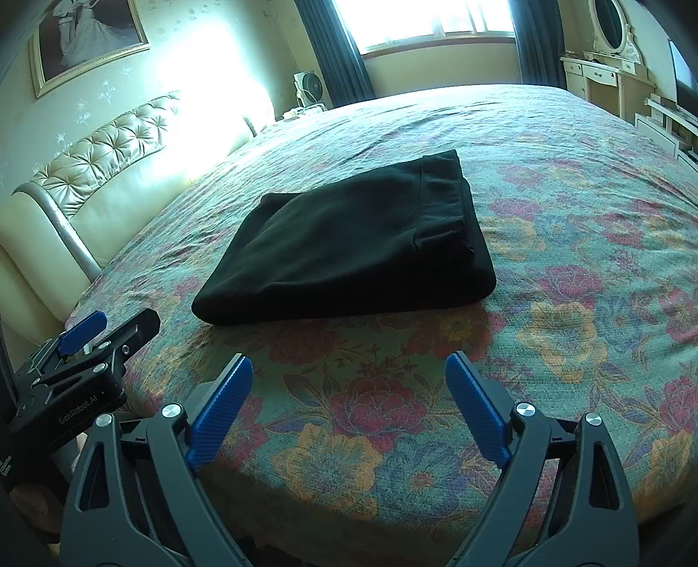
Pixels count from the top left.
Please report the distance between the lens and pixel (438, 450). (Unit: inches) It's 5.7 in away.
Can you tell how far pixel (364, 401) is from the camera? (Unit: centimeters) That's 18.7 cm.
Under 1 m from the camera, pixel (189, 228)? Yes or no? Yes
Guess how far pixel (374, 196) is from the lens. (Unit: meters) It's about 0.285 m away.
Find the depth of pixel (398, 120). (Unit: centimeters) Its depth is about 77.2 cm.
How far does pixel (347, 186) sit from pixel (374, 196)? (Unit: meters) The distance is about 0.051 m.
